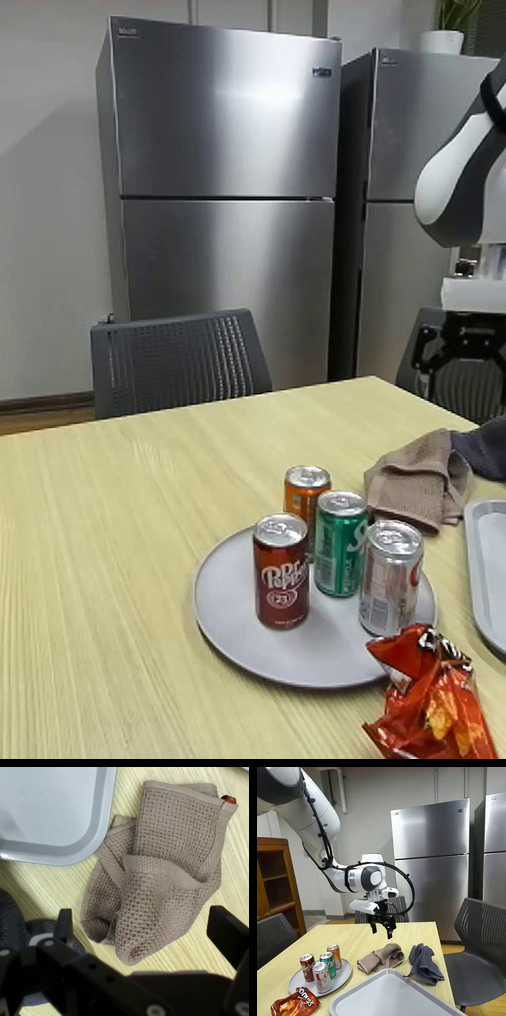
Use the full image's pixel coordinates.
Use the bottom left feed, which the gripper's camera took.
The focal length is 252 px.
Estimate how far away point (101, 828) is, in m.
0.279
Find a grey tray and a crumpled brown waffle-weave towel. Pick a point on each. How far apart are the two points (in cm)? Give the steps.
Grey tray: at (7, 808), depth ≈ 28.3 cm
Crumpled brown waffle-weave towel: at (177, 826), depth ≈ 26.1 cm
Offset across the image ≈ 18.4 cm
Depth offset = 28.3 − 26.1 = 2.2 cm
Distance = √(offset across the image² + depth offset²) = √(18.4² + 2.2²) = 18.5 cm
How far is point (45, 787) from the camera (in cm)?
27.6
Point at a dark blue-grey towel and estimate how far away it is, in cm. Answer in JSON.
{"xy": [4, 915], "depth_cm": 28.9}
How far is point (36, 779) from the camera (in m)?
0.272
